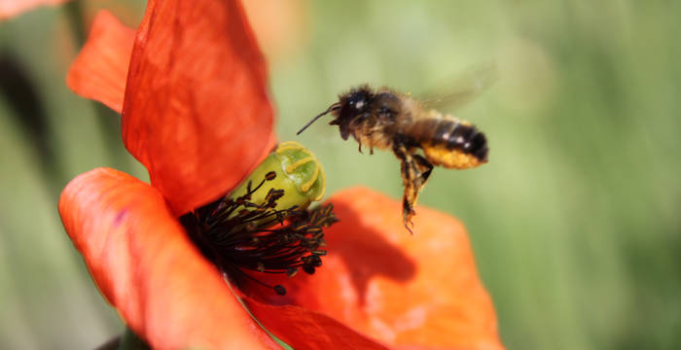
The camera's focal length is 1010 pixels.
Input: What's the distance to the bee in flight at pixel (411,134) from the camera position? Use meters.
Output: Close to 0.072 m.
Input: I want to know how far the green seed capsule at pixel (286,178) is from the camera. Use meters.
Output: Estimated at 0.068 m.
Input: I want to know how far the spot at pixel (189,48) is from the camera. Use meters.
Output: Somewhere near 0.055 m.
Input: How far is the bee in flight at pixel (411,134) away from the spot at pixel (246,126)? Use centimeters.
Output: Best guess: 2.0 cm.
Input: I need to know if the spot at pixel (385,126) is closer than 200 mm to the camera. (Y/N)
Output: Y
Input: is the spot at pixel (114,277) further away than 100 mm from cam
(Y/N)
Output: N
